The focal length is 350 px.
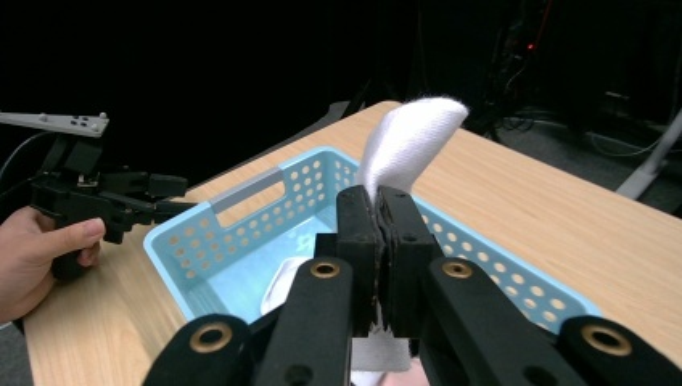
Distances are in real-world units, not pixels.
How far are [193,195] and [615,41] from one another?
5.256 ft

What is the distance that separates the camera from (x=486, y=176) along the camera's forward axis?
475mm

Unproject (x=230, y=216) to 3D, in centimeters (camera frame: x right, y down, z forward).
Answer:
(-13.7, 3.0, 43.7)

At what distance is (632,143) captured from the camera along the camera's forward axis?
1.621 m

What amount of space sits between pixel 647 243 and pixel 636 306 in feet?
0.311

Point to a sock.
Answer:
[410,137]

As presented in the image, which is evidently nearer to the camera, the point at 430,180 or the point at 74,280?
the point at 74,280

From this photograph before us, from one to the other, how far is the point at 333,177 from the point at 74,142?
0.812 ft

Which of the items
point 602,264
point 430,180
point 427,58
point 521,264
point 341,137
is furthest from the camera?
point 427,58

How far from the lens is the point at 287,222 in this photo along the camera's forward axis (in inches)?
15.65

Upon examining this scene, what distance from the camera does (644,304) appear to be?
32.2 centimetres

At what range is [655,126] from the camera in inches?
61.94

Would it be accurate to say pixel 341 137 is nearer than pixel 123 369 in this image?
No

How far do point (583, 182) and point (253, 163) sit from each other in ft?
1.493

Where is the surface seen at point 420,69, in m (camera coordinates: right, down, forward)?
(0.351, -0.536, 1.526)

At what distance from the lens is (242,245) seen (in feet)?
1.207

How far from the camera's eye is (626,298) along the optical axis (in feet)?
1.072

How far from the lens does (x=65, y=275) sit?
34.7cm
